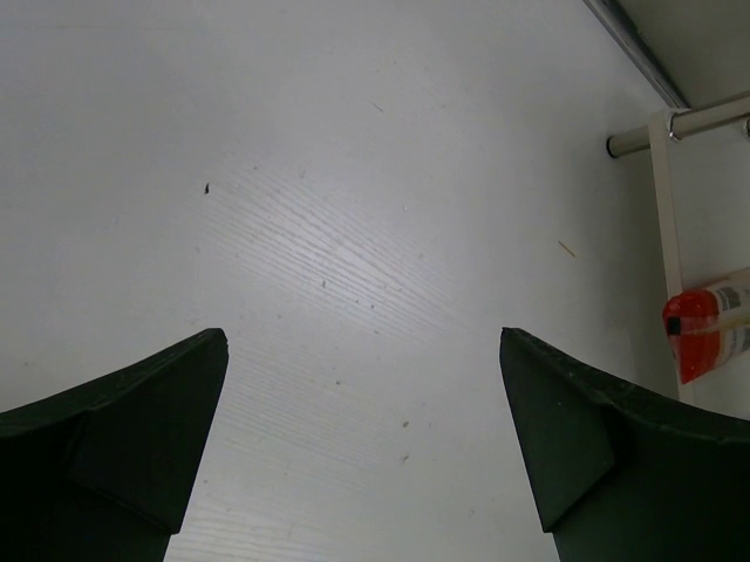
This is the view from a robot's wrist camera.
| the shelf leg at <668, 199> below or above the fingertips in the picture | above |
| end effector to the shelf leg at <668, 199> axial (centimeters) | 27.1 |
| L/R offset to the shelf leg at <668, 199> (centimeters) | right: 29.6 |
